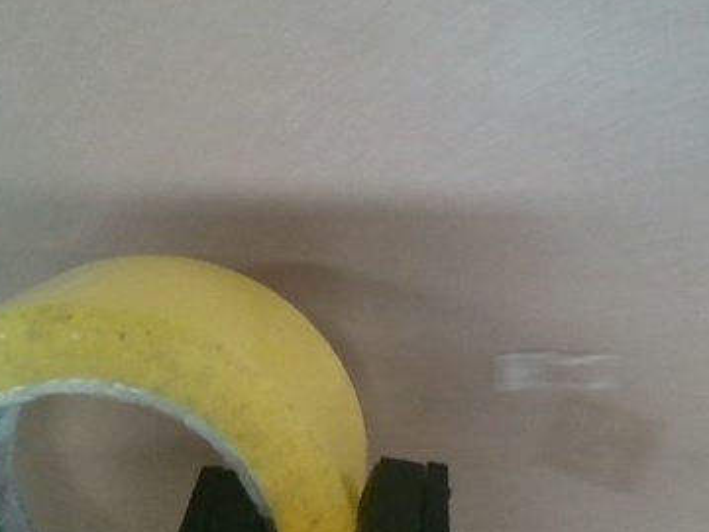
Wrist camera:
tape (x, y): (x=150, y=379)
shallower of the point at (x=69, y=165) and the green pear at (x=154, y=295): Can't see any green pear.
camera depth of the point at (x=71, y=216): 22 centimeters.
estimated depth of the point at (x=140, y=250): 22 centimeters.
